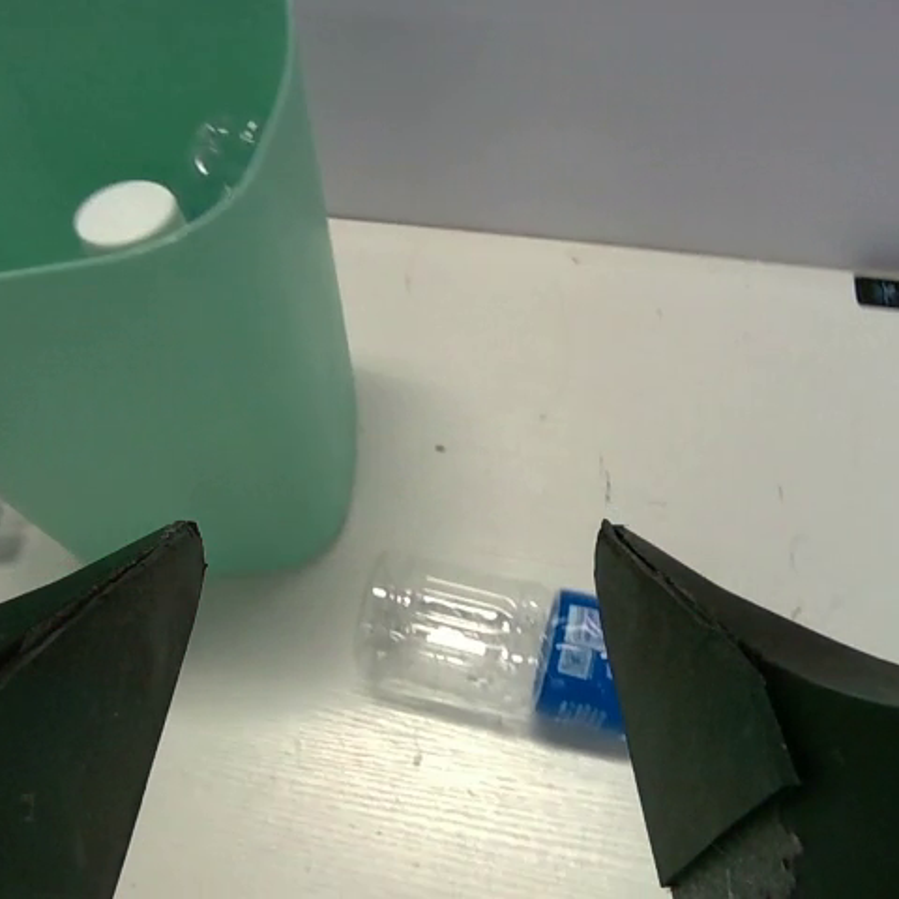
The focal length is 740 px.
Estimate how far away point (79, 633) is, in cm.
9.8
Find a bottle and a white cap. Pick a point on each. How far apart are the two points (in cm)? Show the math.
Bottle: pixel (504, 650), depth ~ 41.2 cm
White cap: pixel (124, 214), depth ~ 28.2 cm
Difference in the image plane ~ 25.8 cm
Depth difference = 41.2 - 28.2 = 13.0 cm
Straight-line distance = sqrt(difference in the image plane**2 + depth difference**2) = sqrt(25.8**2 + 13.0**2) = 28.9 cm
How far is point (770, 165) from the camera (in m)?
0.50
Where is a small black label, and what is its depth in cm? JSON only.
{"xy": [873, 291], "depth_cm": 54.2}
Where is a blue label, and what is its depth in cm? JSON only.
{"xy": [574, 693], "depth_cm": 34.5}
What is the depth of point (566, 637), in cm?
35.2
